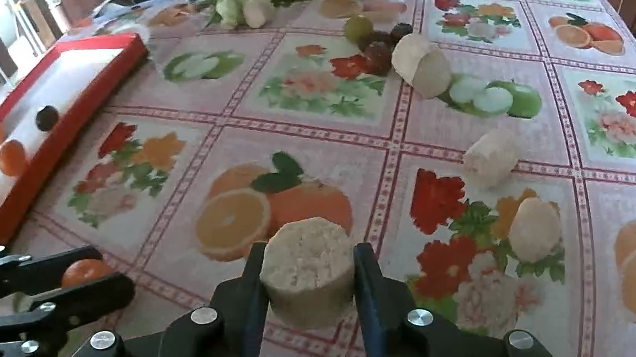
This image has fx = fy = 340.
To head to the dark fruit @ (45, 119), should the white cut chunk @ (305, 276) move down or up in the image?
up
To bring the white cut chunk to the dark fruit @ (45, 119), is the motion to the right or to the left in the image?
left
The white cut chunk stays put; to reach it, must the dark fruit @ (45, 119) move farther from the camera or closer to it?
closer
is a 7 centimetres opening between the fingers too small for the white cut chunk? Return a boolean.
false
